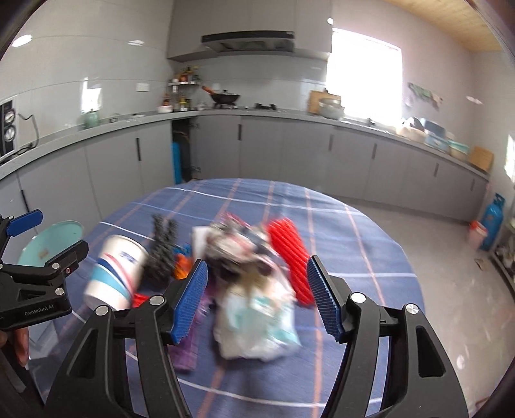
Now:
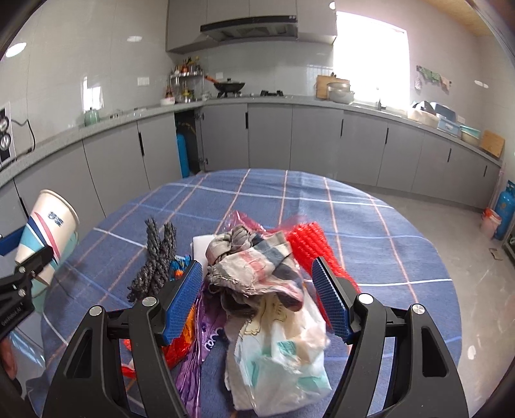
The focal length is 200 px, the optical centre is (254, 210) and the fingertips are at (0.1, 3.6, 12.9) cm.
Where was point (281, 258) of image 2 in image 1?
[262, 243]
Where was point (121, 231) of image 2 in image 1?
[126, 225]
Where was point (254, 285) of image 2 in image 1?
[241, 257]
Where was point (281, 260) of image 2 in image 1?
[262, 244]
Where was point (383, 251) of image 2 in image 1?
[352, 250]
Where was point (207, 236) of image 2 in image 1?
[205, 228]
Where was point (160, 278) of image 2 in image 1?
[168, 259]
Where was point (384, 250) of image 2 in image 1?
[353, 249]
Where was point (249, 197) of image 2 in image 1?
[239, 202]
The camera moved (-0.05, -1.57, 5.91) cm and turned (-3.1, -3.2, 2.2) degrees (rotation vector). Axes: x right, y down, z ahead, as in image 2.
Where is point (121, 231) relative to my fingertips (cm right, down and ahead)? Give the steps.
Same point in image 1: (126, 225)
Lens distortion: too large to triangulate
Depth by eye ≈ 27.8 cm
Right of the camera ≈ -22.3 cm
Down from the camera ≈ 3.5 cm
From the fingertips = (right, down, depth) - fingertips = (-22.3, 3.5, 27.8) - (0.1, 3.6, 12.9) = (-22.4, -0.1, 14.9) cm
If I closed now, would that point be between the fingertips? no
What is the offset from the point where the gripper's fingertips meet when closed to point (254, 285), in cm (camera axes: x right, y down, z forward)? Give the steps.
Same point in image 1: (241, 257)
Lens distortion: small
Without the rotation = (241, 257) rotated by (3.1, 3.2, -2.2) degrees = (254, 246)
Parallax in y = 246 - 285 = -39 px
Pixels from centre = 246 - 210 = 36 px
Depth = (focal length * move down - pixels from centre * move ahead) / parallax = (200 * (-1.57) - 36 * 5.91) / (-39) = (-314 - 212.76) / (-39) = -526.76 / (-39) = 13.5 cm
Right of the camera ≈ 0.0 cm
Down from the camera ≈ 5.3 cm
From the fingertips = (right, down, depth) - fingertips = (0.0, 5.3, 13.5) - (0.1, 3.6, 12.9) = (-0.1, 1.7, 0.6) cm
If I closed now, would that point be between the fingertips? maybe
